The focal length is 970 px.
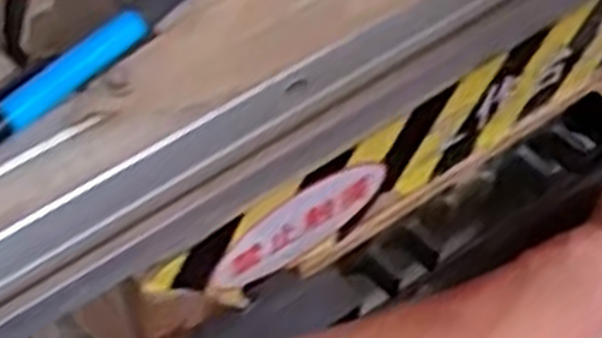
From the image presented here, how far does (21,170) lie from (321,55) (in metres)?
0.128

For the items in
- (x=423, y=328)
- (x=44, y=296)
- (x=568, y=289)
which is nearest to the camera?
(x=44, y=296)

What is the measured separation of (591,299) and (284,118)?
0.672 ft

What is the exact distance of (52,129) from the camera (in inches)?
13.42

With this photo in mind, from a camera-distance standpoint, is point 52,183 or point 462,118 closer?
point 52,183

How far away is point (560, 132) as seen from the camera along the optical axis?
27.23 inches

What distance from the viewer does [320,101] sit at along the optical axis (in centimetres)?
41.5

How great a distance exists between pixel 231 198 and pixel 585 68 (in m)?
0.258

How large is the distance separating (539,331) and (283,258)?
12.7 centimetres

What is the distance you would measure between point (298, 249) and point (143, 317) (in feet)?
0.300

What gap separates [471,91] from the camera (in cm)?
50.2

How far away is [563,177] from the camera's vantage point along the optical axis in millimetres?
703

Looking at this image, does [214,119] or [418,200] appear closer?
[214,119]

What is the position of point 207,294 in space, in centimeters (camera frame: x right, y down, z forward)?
(-4.3, 5.8, 44.7)

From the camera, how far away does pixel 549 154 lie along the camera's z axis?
69.4cm

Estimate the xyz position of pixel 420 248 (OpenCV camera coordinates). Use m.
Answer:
(0.076, 0.051, 0.642)

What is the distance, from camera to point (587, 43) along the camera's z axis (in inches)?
21.96

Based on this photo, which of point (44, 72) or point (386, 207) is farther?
point (386, 207)

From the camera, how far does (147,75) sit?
0.355m

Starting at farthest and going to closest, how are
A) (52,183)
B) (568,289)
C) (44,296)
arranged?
(568,289)
(44,296)
(52,183)

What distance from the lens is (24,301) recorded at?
1.223 feet

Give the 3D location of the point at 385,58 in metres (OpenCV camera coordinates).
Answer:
(0.036, -0.048, 0.430)

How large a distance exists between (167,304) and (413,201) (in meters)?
0.165
